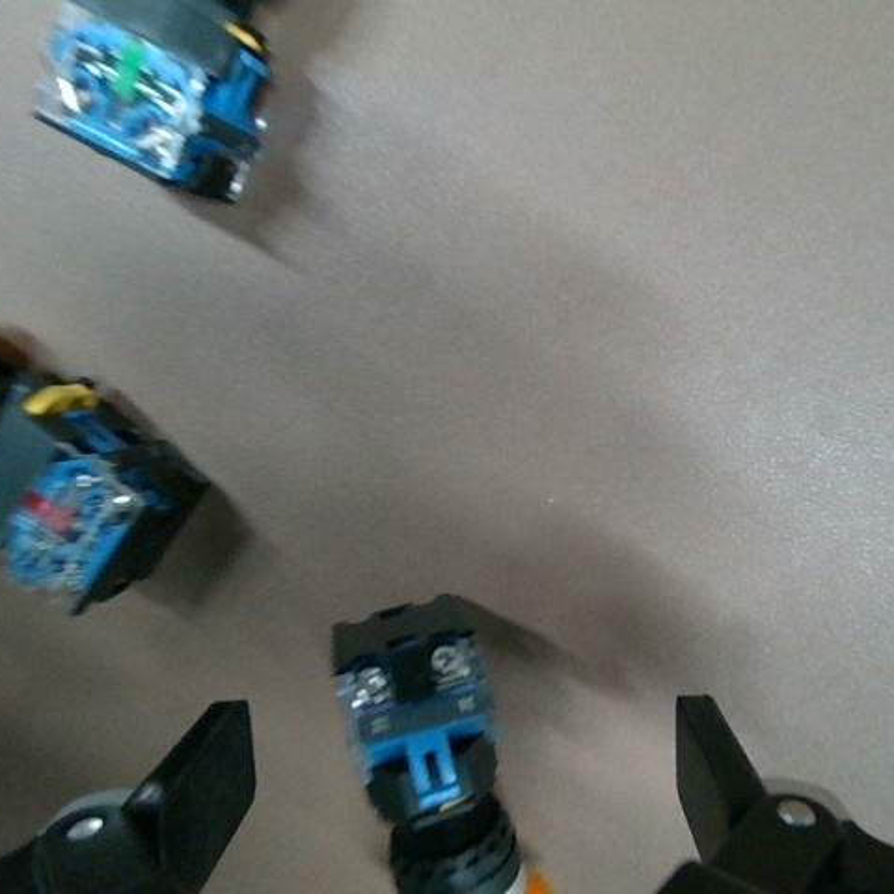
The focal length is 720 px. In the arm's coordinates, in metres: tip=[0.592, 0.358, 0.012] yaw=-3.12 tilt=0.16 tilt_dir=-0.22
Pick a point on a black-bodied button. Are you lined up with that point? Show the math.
Black-bodied button: at (418, 717)
Spot straight below the gripper: (465, 712)
Offset right in the image ≈ -0.006 m
Offset up in the image ≈ 0.007 m
Image right, in the arm's axes = (cos(yaw), sin(yaw)) = (cos(-3.12), sin(-3.12)) = (-1.000, -0.022)
Image up, in the arm's axes = (-sin(yaw), cos(yaw)) = (0.022, -1.000)
Move = offset right × image right + offset up × image up = -0.006 × (-1.000, -0.022) + 0.007 × (0.022, -1.000) = (0.006, -0.007) m
Goal = tip + move = (0.592, 0.358) + (0.006, -0.007) = (0.598, 0.351) m
Distance to move = √(0.006² + (-0.007)²) = 0.009 m
Lined up (within 0.02 m)? 0.009 < 0.02, so yes
